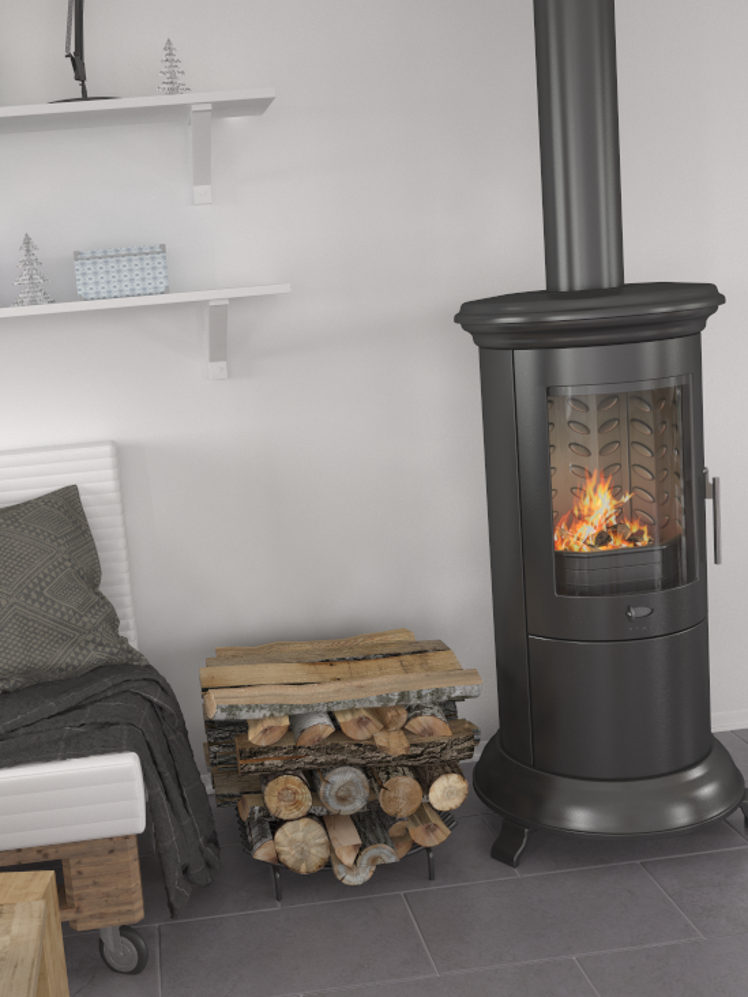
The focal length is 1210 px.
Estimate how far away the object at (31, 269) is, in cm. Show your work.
Edges: (26, 233), (23, 306)
Actual size ≈ 16.3 cm
Size in pixels = √((26 − 23)² + (306 − 233)²) = 73 px
Distance from the camera = focal length × actual size / size in pixels = 1210 × 16.3 / 73 = 270.2 cm
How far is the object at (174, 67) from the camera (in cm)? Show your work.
Edges: (167, 38), (167, 94)
Actual size ≈ 12.4 cm
Size in pixels = 94 − 38 = 56 px
Distance from the camera = focal length × actual size / size in pixels = 1210 × 12.4 / 56 = 267.9 cm
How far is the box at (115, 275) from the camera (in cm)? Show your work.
Edges: (75, 275), (167, 268)
Actual size ≈ 20.8 cm
Size in pixels = √((167 − 75)² + (275 − 268)²) = 92 px
Distance from the camera = focal length × actual size / size in pixels = 1210 × 20.8 / 92 = 273.6 cm
